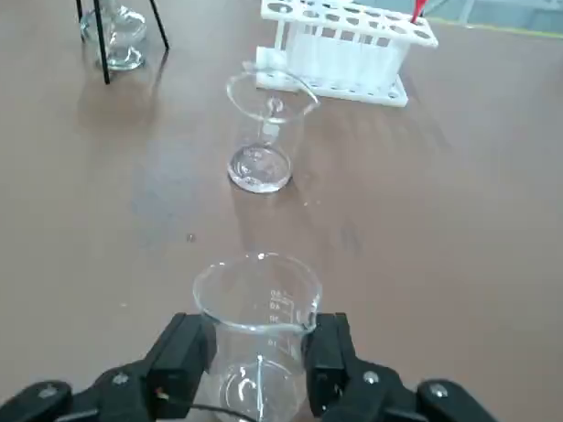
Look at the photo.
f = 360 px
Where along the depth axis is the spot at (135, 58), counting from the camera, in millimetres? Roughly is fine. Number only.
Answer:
469
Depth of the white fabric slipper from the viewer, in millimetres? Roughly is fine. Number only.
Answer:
not in view
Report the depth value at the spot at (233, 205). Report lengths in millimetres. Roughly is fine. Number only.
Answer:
354
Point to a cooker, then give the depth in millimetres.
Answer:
not in the image
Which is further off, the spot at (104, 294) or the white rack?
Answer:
white rack
